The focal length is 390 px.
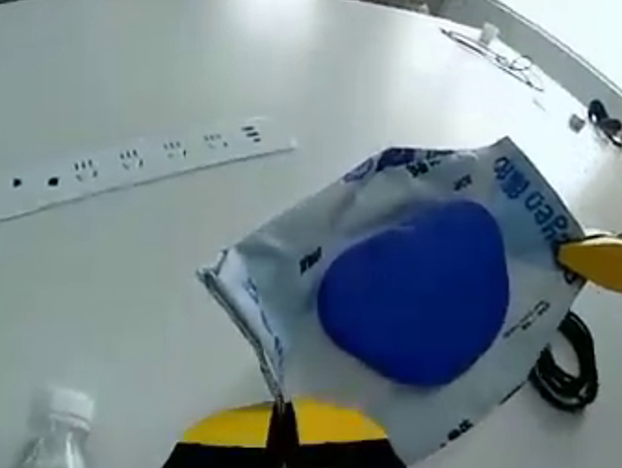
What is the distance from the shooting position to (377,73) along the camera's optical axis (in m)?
0.62

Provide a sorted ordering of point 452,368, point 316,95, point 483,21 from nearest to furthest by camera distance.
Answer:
1. point 452,368
2. point 316,95
3. point 483,21

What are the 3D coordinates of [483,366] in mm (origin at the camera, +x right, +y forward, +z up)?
(91, 183, -69)

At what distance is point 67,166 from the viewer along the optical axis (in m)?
0.28

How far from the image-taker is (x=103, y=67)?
402 mm

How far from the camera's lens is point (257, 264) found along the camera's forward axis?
13.5 centimetres

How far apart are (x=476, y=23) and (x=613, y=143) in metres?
1.36

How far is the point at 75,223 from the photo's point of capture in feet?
0.83

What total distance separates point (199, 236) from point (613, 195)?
887 millimetres

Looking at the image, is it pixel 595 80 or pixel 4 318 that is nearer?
pixel 4 318

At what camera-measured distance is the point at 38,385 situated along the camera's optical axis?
0.17 m

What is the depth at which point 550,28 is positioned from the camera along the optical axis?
1.75 m

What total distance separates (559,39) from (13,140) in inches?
97.40

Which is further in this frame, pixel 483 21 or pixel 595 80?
pixel 483 21

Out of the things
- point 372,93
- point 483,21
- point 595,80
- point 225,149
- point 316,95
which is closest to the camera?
point 225,149

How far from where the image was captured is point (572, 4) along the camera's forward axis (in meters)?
1.57

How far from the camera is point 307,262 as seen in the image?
152 mm

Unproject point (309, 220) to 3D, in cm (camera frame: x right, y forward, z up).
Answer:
(-0.1, 15.6, 0.6)

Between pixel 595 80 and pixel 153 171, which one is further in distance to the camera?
pixel 595 80

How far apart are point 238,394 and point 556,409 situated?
27.6cm

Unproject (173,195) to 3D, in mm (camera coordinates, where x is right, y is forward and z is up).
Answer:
(-111, 301, 31)

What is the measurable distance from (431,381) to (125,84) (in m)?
0.42
